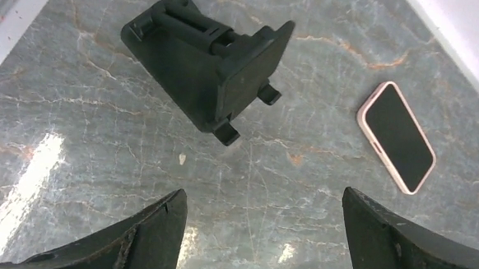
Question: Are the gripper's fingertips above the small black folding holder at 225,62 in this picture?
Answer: no

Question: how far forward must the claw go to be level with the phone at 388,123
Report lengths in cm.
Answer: about 21.3cm

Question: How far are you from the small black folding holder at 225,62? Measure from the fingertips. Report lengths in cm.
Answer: about 9.4cm

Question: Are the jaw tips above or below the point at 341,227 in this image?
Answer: above

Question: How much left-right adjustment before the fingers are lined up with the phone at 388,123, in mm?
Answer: right: 156mm

